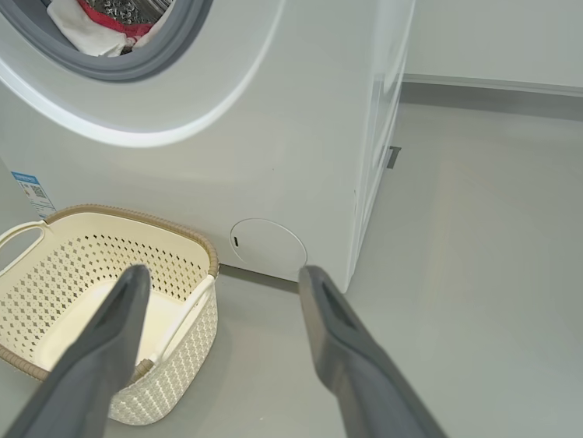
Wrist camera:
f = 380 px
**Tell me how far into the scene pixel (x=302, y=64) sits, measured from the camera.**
Looking through the camera, pixel (x=302, y=64) is about 32.3 cm away.

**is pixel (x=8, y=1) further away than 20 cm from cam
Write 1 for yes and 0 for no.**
1

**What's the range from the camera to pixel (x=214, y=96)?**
Pixel (x=214, y=96) sits 37.5 cm from the camera.

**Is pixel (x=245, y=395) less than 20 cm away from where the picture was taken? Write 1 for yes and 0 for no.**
0

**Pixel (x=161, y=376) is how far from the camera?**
The estimated depth of pixel (x=161, y=376) from the camera is 31.9 cm.

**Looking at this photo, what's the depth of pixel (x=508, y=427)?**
The distance between the lens and pixel (x=508, y=427) is 41.0 cm.

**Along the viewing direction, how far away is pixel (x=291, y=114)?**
From the viewpoint of this photo, pixel (x=291, y=114) is 35.5 cm away.

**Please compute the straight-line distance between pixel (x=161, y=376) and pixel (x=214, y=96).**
Between pixel (x=161, y=376) and pixel (x=214, y=96), the distance is 26.8 cm.

